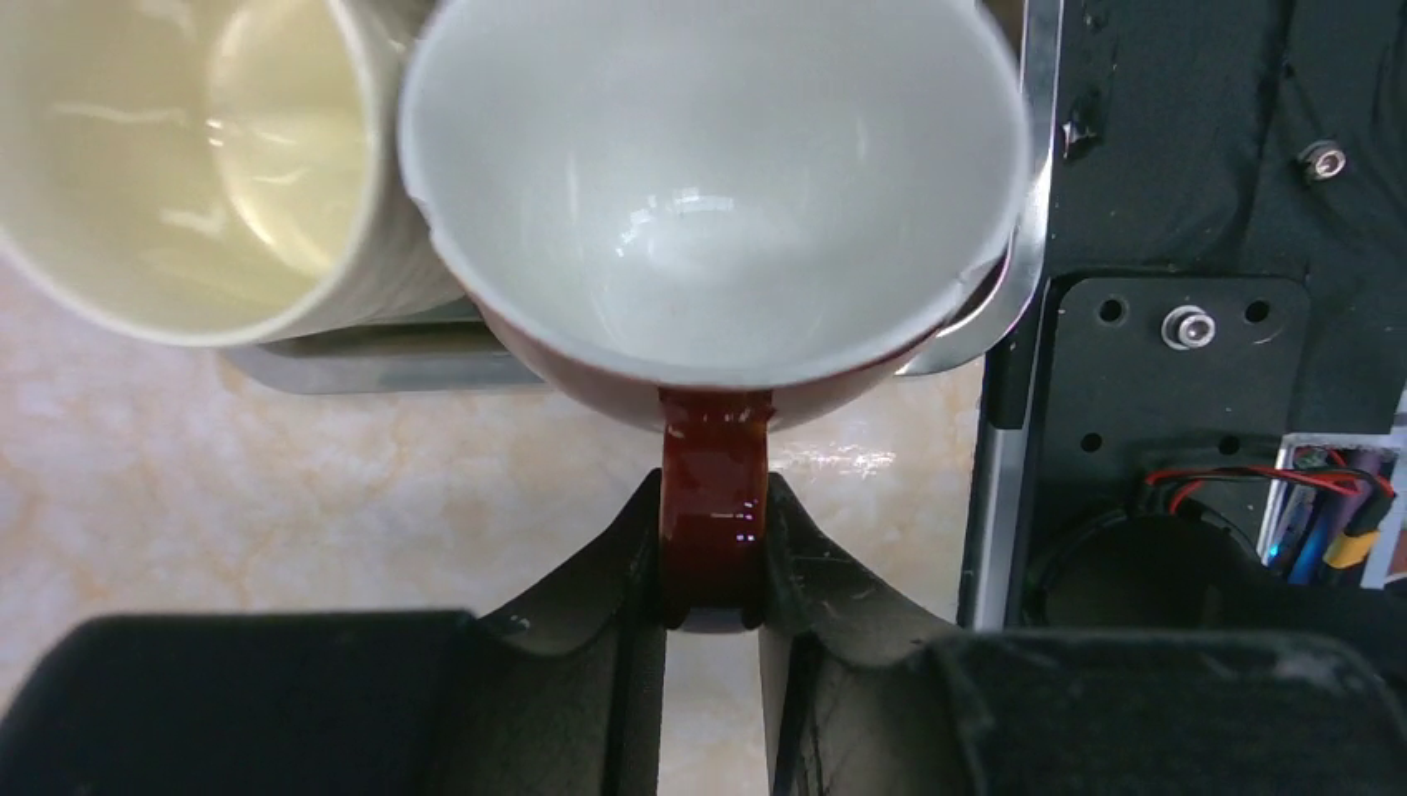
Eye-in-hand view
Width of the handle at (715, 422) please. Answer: 17 mm.
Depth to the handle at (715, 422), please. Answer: 125 mm.
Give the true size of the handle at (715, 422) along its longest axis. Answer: 40 mm.
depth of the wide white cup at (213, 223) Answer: 191 mm.
